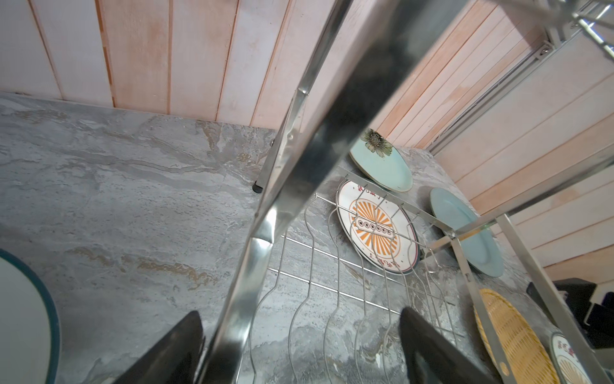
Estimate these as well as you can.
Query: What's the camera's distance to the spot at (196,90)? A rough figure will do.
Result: 0.33m
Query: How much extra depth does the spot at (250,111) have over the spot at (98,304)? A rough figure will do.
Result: 0.22m
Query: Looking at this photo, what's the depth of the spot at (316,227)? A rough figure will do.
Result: 0.33m
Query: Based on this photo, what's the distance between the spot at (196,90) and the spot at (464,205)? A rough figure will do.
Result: 0.68m
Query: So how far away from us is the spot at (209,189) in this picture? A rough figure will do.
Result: 0.28m
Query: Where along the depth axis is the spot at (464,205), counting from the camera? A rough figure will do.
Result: 0.59m
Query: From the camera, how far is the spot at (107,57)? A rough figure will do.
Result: 0.26m
